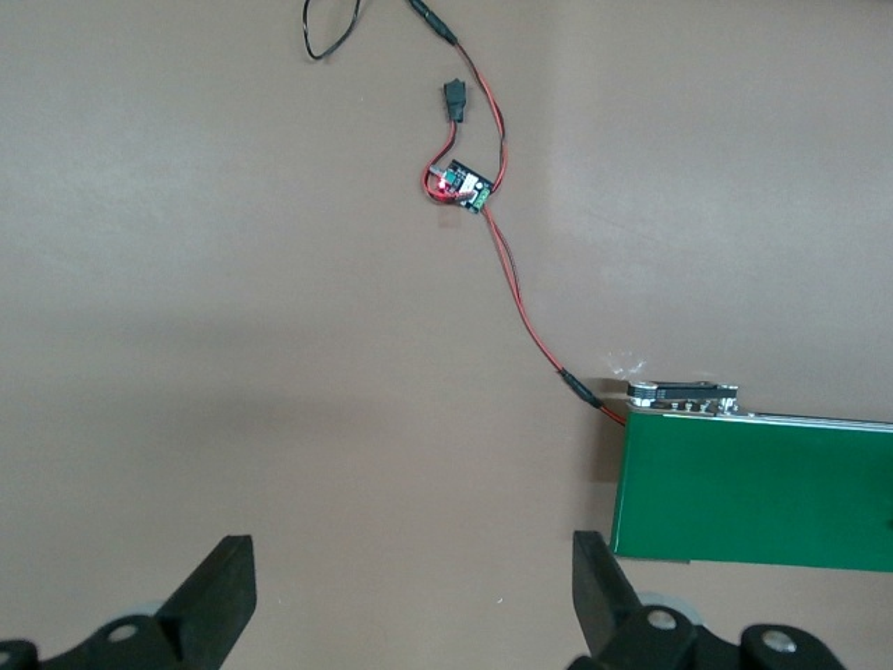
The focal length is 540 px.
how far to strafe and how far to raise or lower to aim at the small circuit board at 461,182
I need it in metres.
right: 0.020 and up: 0.187
